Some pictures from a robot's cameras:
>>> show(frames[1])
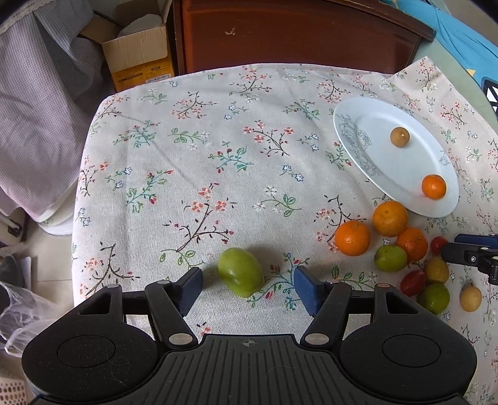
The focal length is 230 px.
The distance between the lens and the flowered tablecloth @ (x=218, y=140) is 9 inches.
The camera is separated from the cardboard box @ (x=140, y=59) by 13 inches.
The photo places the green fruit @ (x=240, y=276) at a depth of 6 inches.
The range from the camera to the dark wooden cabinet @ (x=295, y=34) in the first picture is 10 inches.
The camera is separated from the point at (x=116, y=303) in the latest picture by 3 inches.
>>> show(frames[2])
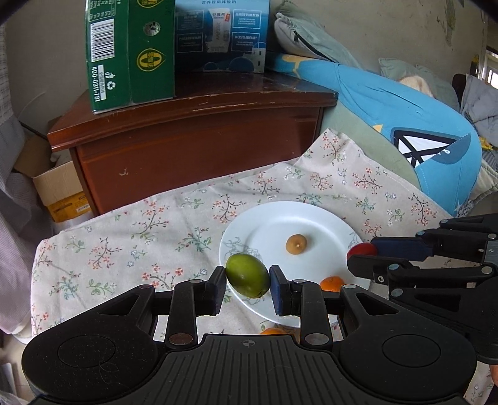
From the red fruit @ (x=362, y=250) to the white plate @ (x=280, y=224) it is 7 inches.
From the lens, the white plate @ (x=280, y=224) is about 14 inches away.
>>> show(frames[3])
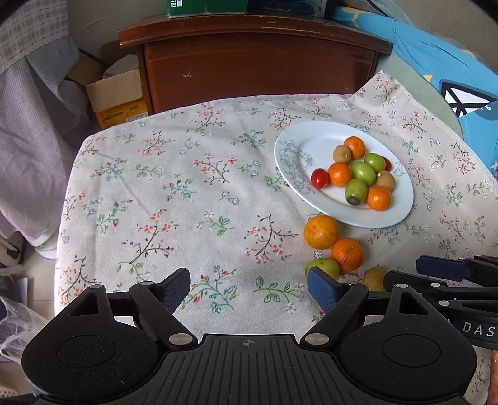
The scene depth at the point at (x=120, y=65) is 18 inches.
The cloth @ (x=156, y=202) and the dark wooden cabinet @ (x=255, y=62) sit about 11 inches from each other.
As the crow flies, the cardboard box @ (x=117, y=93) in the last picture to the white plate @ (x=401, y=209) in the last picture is 22 inches.
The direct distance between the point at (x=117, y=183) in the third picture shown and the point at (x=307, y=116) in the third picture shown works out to 12 inches.
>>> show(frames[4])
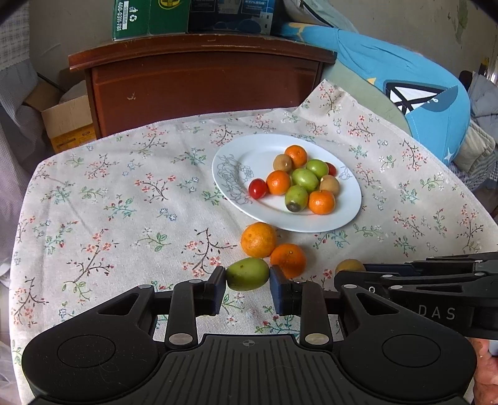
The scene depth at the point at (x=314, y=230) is 9 inches.
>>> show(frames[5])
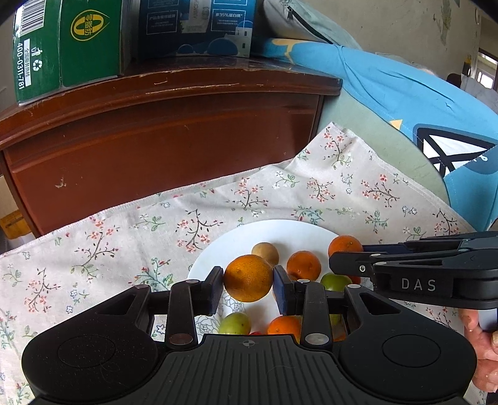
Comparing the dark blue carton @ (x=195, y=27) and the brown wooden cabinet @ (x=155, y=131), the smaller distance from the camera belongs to the brown wooden cabinet.
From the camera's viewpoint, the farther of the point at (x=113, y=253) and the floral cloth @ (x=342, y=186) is the floral cloth @ (x=342, y=186).
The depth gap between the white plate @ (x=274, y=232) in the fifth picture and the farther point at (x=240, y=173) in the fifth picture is 3 inches.
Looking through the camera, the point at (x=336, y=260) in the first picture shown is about 7 inches away.
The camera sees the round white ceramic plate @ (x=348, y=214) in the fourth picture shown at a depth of 10 inches.
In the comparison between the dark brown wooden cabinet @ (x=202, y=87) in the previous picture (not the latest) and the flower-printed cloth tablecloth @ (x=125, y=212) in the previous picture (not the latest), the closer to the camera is the flower-printed cloth tablecloth.
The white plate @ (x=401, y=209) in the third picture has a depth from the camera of 10 inches.
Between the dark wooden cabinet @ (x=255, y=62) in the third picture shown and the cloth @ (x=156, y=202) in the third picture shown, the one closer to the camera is the cloth.
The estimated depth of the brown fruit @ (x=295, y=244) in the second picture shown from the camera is 12 inches.
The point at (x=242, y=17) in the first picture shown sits 9 inches from the camera.
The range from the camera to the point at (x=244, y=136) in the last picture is 12 inches.
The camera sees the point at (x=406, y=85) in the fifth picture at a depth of 9 inches.
